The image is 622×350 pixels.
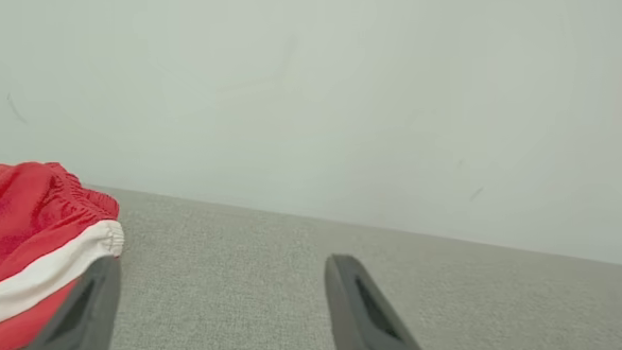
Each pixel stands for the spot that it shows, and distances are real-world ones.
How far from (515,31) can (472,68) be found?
0.054m

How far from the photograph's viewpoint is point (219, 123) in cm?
58.8

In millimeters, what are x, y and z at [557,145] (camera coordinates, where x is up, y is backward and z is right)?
(31, -647, 272)

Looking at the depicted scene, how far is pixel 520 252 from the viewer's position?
49.6 centimetres

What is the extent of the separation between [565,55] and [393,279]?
1.242 feet

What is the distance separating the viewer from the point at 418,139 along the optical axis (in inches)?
24.57

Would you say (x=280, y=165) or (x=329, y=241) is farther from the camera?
(x=280, y=165)

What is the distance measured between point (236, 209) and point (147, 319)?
0.182 meters

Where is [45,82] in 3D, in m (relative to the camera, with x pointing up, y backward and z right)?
(0.106, -0.549, -0.295)

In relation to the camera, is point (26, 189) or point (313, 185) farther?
point (313, 185)

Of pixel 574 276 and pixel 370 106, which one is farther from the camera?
pixel 370 106

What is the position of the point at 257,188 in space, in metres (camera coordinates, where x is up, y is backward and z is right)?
(-0.016, -0.616, -0.064)

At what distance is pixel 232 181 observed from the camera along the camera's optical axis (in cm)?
61.0

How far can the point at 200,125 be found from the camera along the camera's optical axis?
1.923ft

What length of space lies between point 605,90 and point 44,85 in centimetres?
61.7

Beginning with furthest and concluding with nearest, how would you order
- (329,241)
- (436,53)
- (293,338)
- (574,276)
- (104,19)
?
(436,53)
(104,19)
(574,276)
(329,241)
(293,338)

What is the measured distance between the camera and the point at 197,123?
58.5 centimetres

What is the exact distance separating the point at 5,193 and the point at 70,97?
1.010 feet

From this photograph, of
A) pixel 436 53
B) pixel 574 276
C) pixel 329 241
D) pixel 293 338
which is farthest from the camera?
pixel 436 53

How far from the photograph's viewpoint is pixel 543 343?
332 millimetres

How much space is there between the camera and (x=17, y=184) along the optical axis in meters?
0.287

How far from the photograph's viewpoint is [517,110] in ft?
2.063

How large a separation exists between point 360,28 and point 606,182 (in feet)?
1.128
